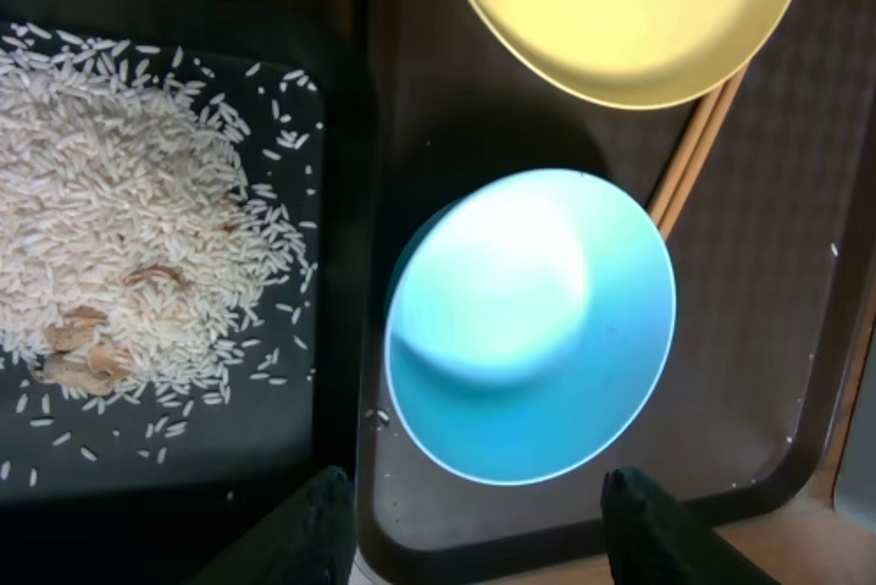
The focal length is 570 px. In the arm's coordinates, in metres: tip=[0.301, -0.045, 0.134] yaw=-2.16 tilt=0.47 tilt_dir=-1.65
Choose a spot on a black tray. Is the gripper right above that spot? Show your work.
Black tray: at (90, 547)
Spot straight below the gripper: (326, 306)
Offset right in the picture ≈ -0.087 m
Offset up in the picture ≈ -0.080 m
Picture right, in the arm's axes = (cos(yaw), sin(yaw)) = (cos(-2.16), sin(-2.16)) = (-0.556, -0.831)
Picture up, in the arm's axes = (-sin(yaw), cos(yaw)) = (0.831, -0.556)
Move = offset right × picture right + offset up × picture up = -0.087 × (-0.556, -0.831) + (-0.080) × (0.831, -0.556) = (-0.018, 0.117) m
Goal = tip + move = (0.301, -0.045) + (-0.018, 0.117) = (0.283, 0.072) m
Length of the move = √((-0.018)² + 0.117²) = 0.118 m
Lined up (within 0.02 m)? 0.118 ≥ 0.02, so no
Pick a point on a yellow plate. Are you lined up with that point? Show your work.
Yellow plate: at (636, 41)
Spot straight below the gripper: (326, 306)
Offset right in the picture ≈ 0.135 m
Offset up in the picture ≈ 0.105 m
Picture right, in the arm's axes = (cos(yaw), sin(yaw)) = (cos(-2.16), sin(-2.16)) = (-0.556, -0.831)
Picture up, in the arm's axes = (-sin(yaw), cos(yaw)) = (0.831, -0.556)
Move = offset right × picture right + offset up × picture up = 0.135 × (-0.556, -0.831) + 0.105 × (0.831, -0.556) = (0.012, -0.171) m
Goal = tip + move = (0.301, -0.045) + (0.012, -0.171) = (0.313, -0.216) m
Length of the move = √(0.012² + (-0.171)²) = 0.171 m
Lined up (within 0.02 m)? 0.171 ≥ 0.02, so no
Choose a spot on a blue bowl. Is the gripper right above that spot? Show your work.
Blue bowl: at (534, 303)
Spot straight below the gripper: (326, 306)
Offset right in the picture ≈ 0.090 m
Offset up in the picture ≈ -0.007 m
Picture right, in the arm's axes = (cos(yaw), sin(yaw)) = (cos(-2.16), sin(-2.16)) = (-0.556, -0.831)
Picture up, in the arm's axes = (-sin(yaw), cos(yaw)) = (0.831, -0.556)
Move = offset right × picture right + offset up × picture up = 0.090 × (-0.556, -0.831) + (-0.007) × (0.831, -0.556) = (-0.056, -0.071) m
Goal = tip + move = (0.301, -0.045) + (-0.056, -0.071) = (0.245, -0.116) m
Length of the move = √((-0.056)² + (-0.071)²) = 0.090 m
Lined up (within 0.02 m)? 0.090 ≥ 0.02, so no
